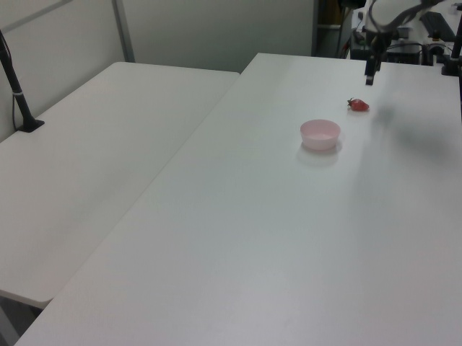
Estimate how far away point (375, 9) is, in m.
1.117
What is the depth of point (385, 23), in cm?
111.5
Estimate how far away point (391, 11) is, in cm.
108.7
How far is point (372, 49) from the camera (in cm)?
130.0
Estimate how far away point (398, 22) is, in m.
1.101
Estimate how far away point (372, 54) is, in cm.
130.8
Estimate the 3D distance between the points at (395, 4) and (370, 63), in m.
0.246
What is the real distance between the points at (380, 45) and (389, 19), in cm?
18.5
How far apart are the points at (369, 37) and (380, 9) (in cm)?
18.6
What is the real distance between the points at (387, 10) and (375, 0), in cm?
5.4
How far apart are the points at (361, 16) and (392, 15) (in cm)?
23.1
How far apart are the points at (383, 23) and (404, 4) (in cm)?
7.0
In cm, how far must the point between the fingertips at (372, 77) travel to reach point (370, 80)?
6.0
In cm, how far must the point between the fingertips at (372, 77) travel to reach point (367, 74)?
8.8
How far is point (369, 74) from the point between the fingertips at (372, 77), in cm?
8.9
